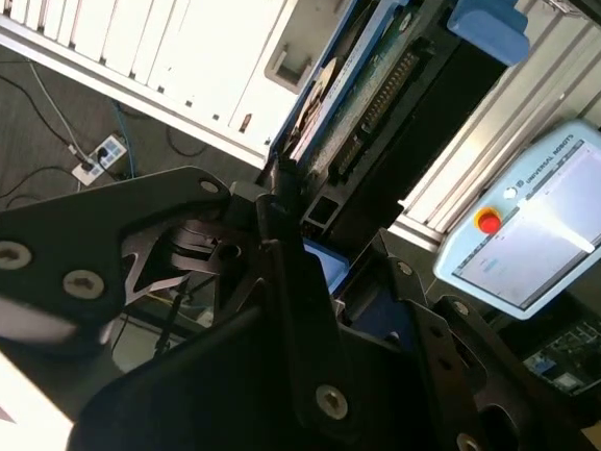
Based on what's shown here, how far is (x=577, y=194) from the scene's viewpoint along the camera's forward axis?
1.954 ft

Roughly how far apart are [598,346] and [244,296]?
2259 mm

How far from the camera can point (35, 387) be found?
0.060 metres

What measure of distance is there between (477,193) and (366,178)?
0.571 m

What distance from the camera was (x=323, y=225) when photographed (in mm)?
126

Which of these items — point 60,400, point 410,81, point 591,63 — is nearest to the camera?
point 60,400

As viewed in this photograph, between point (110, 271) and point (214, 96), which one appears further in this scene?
point (214, 96)

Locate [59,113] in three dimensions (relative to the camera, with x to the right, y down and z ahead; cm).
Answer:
(-83.3, -39.0, 140.4)

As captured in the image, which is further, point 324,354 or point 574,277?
point 574,277

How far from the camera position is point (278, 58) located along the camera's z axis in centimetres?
49.5

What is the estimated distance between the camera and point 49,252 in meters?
0.069

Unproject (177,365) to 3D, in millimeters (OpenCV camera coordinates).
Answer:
(-20, 22, 65)

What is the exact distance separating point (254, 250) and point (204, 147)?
1.428m

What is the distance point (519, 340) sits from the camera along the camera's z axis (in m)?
1.949

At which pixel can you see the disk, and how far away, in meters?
(378, 81), 0.115 meters

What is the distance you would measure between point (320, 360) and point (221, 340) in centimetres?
1.8

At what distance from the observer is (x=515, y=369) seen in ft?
0.337

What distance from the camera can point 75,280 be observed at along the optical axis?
6.7 cm
